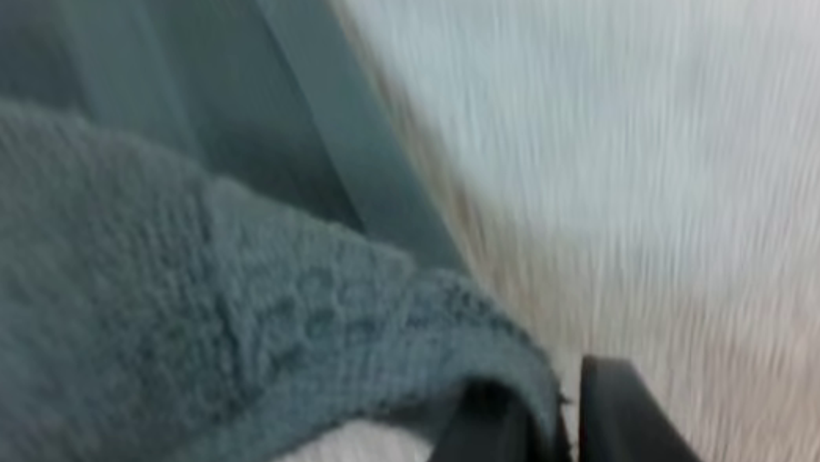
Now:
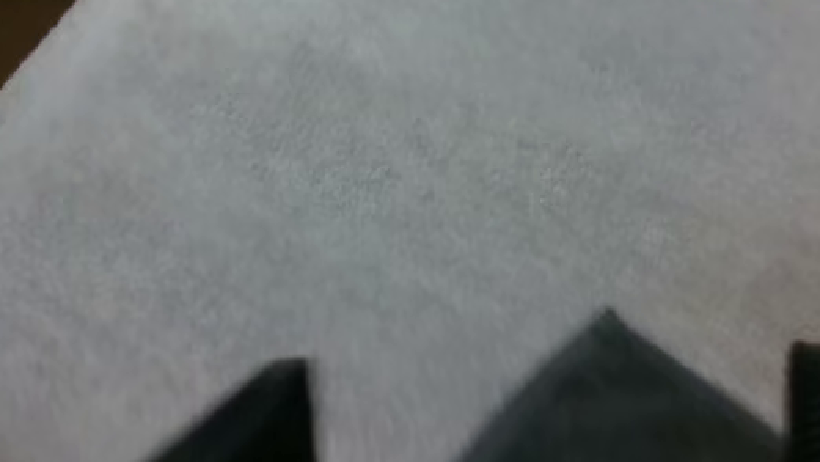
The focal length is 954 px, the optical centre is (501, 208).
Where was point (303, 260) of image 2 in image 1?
out of view
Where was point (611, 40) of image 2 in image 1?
out of view
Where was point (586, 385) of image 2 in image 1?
out of view
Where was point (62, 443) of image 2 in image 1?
out of view
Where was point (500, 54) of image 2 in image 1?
out of view
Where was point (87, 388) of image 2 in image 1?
out of view
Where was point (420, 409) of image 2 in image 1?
out of view
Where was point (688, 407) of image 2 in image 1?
out of view
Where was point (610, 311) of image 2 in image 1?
out of view
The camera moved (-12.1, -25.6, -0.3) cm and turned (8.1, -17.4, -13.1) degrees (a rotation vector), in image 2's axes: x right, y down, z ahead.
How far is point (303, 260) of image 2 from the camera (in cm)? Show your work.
In image 1: out of view, so can't triangulate
Depth by eye ~ 45.9 cm
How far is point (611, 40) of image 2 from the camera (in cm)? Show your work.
In image 1: out of view, so can't triangulate
Depth by eye ~ 46.3 cm
